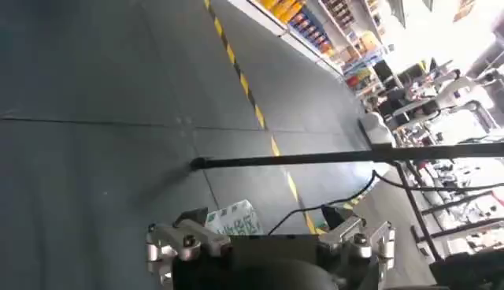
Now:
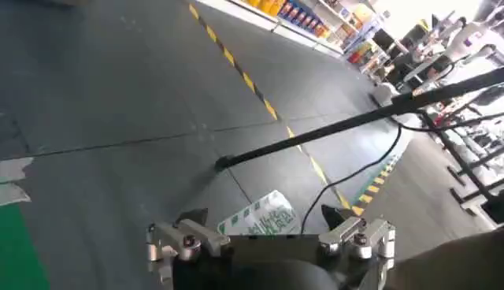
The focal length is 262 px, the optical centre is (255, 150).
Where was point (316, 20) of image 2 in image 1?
[323, 37]
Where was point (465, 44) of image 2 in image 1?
[454, 95]
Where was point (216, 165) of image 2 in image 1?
[191, 163]
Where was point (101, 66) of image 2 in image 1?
[94, 36]
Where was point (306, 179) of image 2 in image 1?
[279, 194]
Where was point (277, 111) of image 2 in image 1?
[266, 120]
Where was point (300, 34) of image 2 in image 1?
[306, 46]
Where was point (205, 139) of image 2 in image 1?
[186, 134]
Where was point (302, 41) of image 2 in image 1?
[306, 53]
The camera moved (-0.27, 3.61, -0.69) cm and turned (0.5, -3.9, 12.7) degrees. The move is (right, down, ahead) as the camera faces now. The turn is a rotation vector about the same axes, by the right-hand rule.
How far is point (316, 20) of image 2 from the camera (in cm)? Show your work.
In image 1: (323, 37)
Lens distortion: small
Without the rotation = (323, 37) rotated by (-0.5, 3.9, -12.7) degrees = (315, 24)
Shift in y = 24 - 20 = 4 px, too small to triangulate
Depth ≈ 279.0 cm
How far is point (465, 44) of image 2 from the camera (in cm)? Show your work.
In image 1: (454, 95)
Lens distortion: small
Without the rotation = (454, 95) rotated by (-0.5, 3.9, -12.7) degrees = (465, 48)
Shift in y = 48 - 44 = 4 px, too small to triangulate
Depth ≈ 278.1 cm
